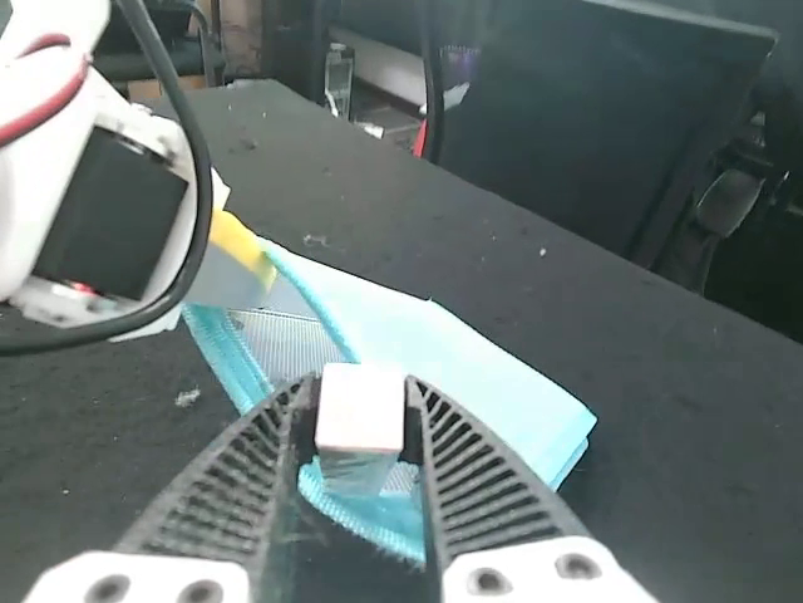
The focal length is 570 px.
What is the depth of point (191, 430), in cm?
27.4
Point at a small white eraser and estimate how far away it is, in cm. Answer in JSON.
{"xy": [360, 405], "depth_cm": 12.1}
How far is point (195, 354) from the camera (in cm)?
31.0
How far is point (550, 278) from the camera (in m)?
0.412
